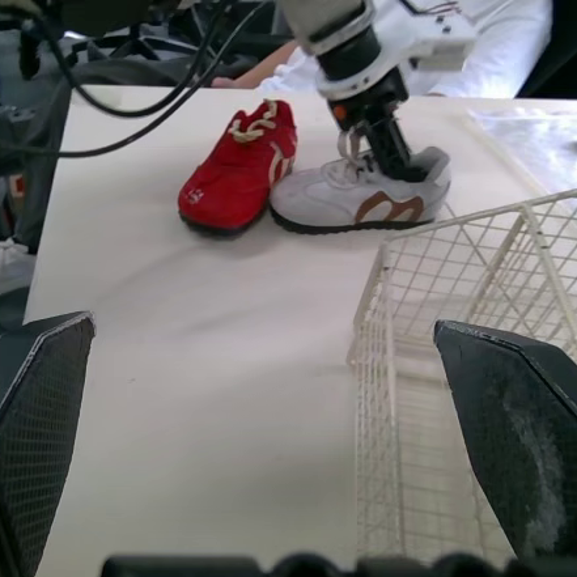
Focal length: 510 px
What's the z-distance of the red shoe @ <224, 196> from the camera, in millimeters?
Approximately 428 mm.

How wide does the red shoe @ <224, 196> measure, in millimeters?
Approximately 60 mm.

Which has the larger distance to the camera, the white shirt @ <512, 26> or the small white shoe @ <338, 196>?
The white shirt.

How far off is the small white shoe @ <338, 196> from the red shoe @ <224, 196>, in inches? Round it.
Approximately 4 in.

